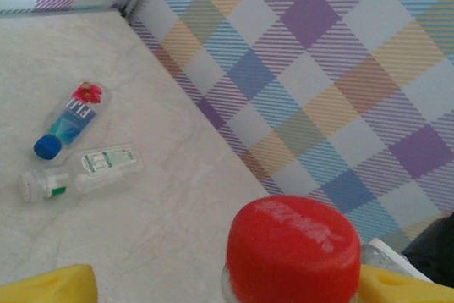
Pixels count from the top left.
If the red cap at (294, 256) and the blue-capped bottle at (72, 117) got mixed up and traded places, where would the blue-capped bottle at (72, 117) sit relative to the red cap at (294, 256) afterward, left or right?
Right
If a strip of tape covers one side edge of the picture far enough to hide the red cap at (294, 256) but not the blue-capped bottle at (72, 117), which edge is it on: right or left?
Right
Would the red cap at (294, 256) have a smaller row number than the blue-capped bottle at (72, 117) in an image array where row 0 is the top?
No
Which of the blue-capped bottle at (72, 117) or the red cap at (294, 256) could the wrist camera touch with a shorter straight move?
The red cap
